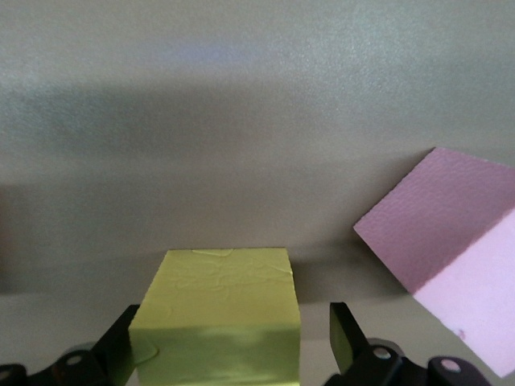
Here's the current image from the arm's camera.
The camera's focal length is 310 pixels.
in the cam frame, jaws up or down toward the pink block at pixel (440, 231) Up
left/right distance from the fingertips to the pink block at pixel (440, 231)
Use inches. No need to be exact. 3 in right
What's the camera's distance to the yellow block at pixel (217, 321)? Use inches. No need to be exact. Approximately 4 in
